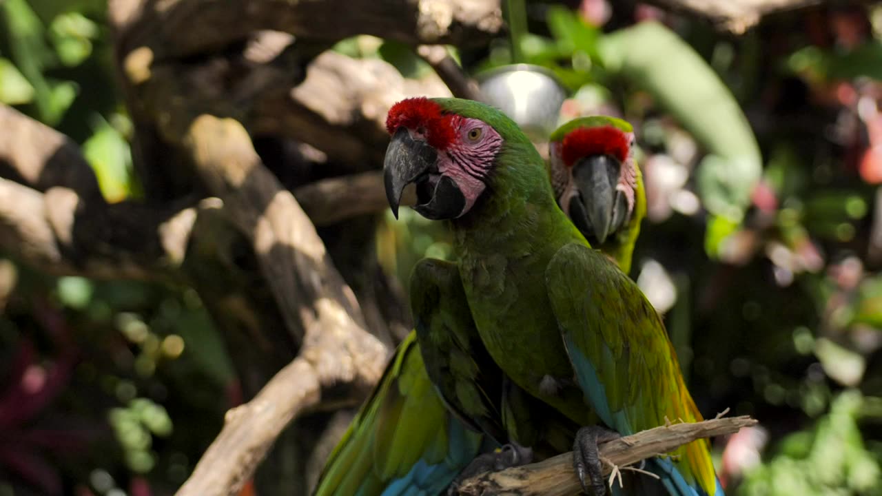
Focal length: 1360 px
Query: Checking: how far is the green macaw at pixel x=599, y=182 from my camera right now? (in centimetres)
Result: I'd estimate 126.9 cm.
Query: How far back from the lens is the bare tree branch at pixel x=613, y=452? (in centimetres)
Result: 110.8 cm, roughly.
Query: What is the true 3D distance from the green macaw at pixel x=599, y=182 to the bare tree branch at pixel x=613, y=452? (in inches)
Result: Approximately 11.0 in.
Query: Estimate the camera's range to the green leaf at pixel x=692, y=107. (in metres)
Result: Approximately 2.040 m.
